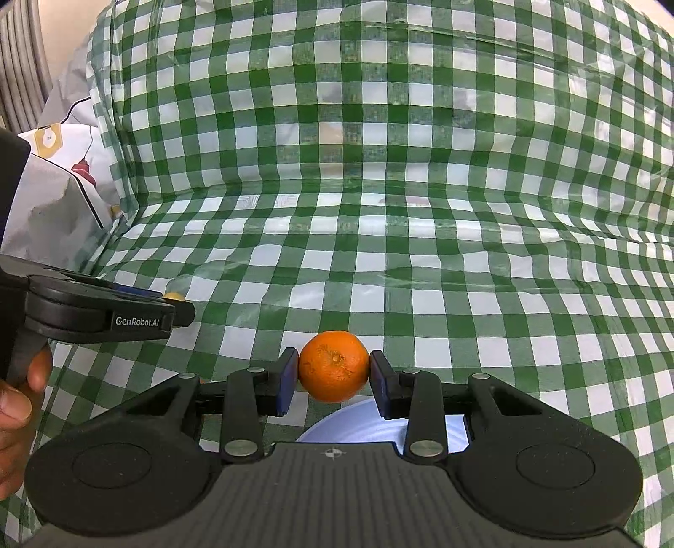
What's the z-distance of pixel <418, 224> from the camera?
38 centimetres
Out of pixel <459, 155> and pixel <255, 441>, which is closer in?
pixel <255, 441>
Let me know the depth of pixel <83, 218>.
36 centimetres
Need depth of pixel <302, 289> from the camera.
32 centimetres
